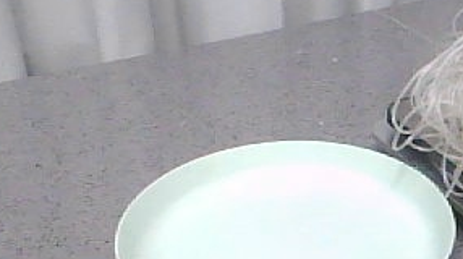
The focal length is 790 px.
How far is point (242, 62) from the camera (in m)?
0.697
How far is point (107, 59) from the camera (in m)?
0.721
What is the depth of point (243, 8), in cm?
75.3
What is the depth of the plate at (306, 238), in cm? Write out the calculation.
True size ≈ 18.3 cm
Edge pixels: (118, 224), (447, 258)
Apparent size = √((447 − 118)² + (258 − 224)²) = 331 px
Depth = focal length × true size / apparent size = 790 × 18.3 / 331 = 43.7 cm
